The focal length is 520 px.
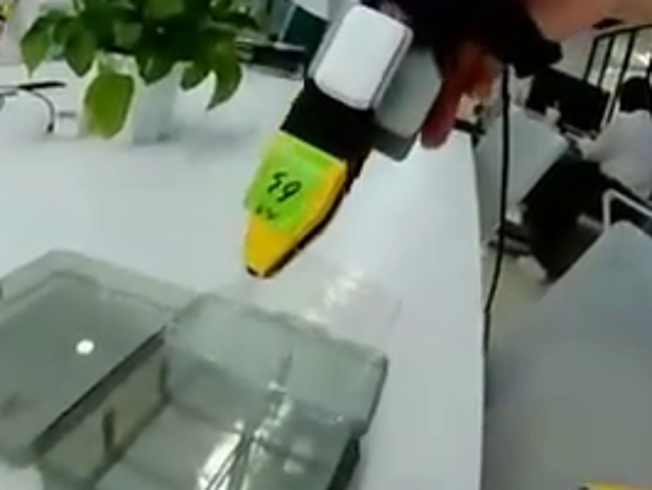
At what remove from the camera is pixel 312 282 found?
0.443 meters

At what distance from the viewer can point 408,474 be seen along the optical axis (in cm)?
26.4

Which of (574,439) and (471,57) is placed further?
(574,439)

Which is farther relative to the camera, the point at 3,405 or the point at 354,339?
the point at 354,339

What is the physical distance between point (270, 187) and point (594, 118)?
3399 mm

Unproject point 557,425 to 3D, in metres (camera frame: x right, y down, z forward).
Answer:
(0.148, 0.111, 0.288)

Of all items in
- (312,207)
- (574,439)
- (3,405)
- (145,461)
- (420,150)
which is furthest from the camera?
(420,150)

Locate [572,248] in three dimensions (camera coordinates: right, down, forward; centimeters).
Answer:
(131.3, 0.7, 252.4)

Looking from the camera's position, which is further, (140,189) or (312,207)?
(140,189)

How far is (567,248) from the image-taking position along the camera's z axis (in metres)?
2.554

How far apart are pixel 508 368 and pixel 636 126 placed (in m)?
2.469

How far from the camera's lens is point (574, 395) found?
0.961 feet

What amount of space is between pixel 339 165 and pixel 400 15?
0.057m

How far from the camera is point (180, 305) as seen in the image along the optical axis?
0.991 ft

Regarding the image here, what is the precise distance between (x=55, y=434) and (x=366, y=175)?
0.701 metres

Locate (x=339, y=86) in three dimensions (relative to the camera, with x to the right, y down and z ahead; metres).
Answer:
(0.005, -0.051, 0.161)

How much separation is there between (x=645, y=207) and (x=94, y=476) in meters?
2.562

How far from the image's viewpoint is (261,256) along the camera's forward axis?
172 mm

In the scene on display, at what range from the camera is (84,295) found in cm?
29.5

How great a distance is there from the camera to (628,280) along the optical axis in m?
0.316

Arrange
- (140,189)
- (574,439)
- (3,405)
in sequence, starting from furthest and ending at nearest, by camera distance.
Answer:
(140,189), (574,439), (3,405)

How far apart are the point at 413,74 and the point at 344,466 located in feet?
0.532

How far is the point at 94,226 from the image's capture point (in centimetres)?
43.0
